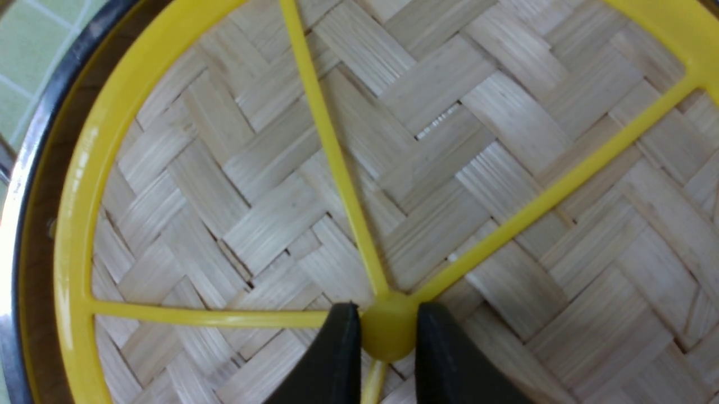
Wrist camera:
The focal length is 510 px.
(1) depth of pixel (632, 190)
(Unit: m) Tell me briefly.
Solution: Seen from the camera, pixel (632, 190) lies at a depth of 0.125 m.
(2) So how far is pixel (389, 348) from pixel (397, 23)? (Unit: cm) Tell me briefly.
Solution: The vector from pixel (389, 348) to pixel (397, 23) has a length of 8.5 cm.
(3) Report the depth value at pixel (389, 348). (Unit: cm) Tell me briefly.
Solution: Pixel (389, 348) sits 11.7 cm from the camera.
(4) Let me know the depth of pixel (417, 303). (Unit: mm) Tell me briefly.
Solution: Measured from the camera, pixel (417, 303) is 125 mm away.
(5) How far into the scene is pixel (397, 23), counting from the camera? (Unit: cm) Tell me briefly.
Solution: Pixel (397, 23) appears at a camera distance of 13.7 cm.
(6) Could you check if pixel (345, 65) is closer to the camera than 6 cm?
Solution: No.
